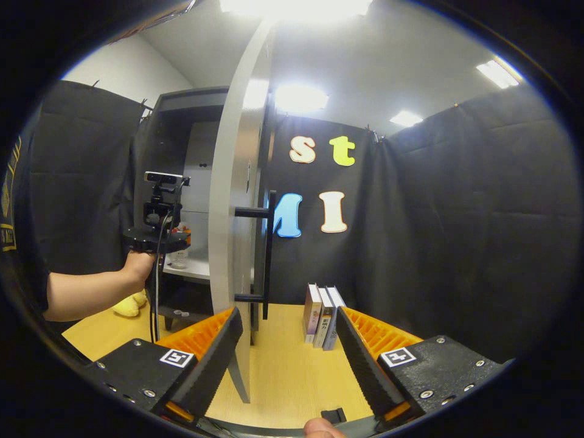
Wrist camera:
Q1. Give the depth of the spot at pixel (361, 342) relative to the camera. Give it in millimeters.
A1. Around 85 millimetres

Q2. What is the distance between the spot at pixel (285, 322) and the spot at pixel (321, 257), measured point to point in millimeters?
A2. Around 473 millimetres

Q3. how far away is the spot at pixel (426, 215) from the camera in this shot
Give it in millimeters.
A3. Around 838 millimetres

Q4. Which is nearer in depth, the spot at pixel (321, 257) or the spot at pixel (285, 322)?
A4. The spot at pixel (285, 322)

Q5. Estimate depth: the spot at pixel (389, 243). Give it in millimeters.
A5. Around 1010 millimetres

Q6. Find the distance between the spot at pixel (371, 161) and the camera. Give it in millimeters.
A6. Around 1342 millimetres

